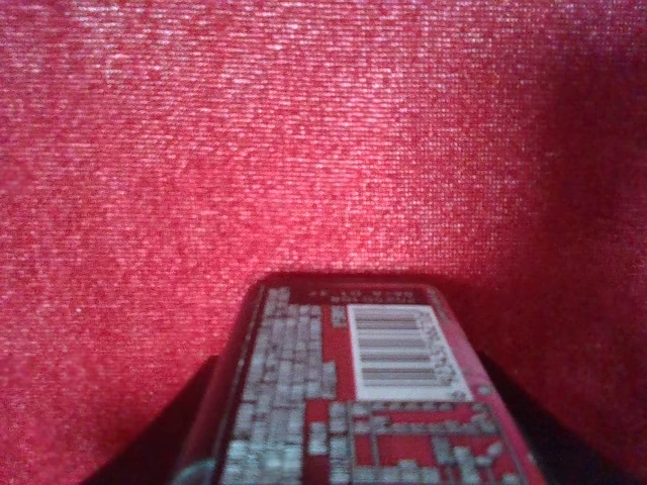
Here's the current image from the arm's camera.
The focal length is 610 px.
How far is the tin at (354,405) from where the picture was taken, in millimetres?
82 mm, roughly.
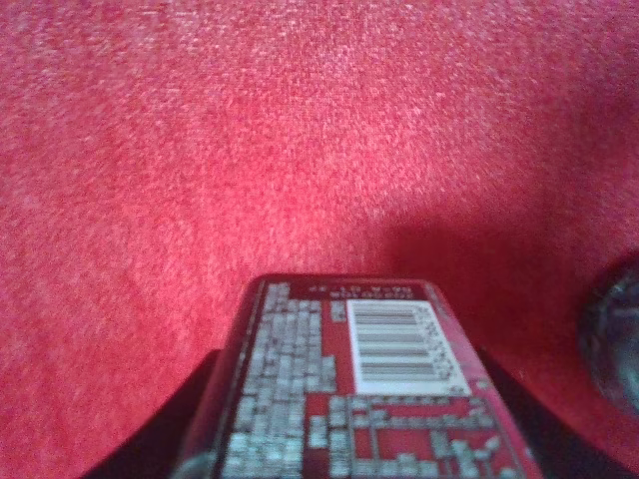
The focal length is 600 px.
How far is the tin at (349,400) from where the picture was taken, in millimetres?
82 mm, roughly.
